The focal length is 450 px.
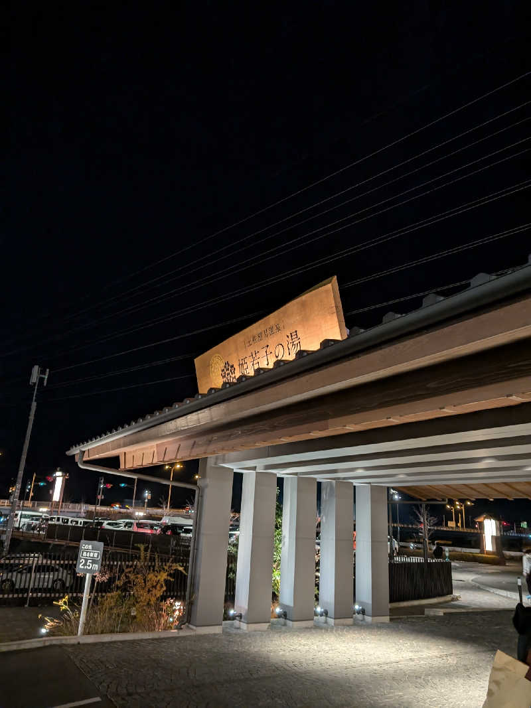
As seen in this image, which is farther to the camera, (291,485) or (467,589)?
(467,589)

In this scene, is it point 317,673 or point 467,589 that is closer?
point 317,673

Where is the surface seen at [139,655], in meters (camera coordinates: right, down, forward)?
(-2.17, 5.20, 7.82)

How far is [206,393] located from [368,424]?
8.42ft

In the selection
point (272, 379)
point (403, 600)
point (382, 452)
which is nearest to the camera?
point (272, 379)

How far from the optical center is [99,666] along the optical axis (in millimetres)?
7113

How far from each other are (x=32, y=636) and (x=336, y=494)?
7481 millimetres

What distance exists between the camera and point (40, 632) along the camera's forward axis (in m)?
9.53

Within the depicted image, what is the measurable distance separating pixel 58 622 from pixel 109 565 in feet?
10.5

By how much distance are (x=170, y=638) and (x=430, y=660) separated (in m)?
5.04

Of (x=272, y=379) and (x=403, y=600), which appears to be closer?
(x=272, y=379)

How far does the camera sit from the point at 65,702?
563 centimetres

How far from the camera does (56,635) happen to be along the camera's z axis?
8.88m

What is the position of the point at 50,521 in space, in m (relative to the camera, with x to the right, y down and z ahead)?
(-18.30, 14.25, 38.69)

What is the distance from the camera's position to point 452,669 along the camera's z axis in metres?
8.01

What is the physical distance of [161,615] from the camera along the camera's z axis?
32.3ft

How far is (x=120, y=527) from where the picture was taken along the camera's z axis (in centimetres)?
3388

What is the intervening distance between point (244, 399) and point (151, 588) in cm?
649

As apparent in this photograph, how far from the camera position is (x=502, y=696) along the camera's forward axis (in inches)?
141

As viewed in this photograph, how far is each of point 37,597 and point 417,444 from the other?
11242mm

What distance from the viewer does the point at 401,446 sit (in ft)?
24.7

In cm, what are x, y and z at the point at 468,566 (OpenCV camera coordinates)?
(1408, 1475, 3153)

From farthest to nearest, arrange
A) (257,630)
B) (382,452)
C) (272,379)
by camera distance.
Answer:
(257,630)
(382,452)
(272,379)
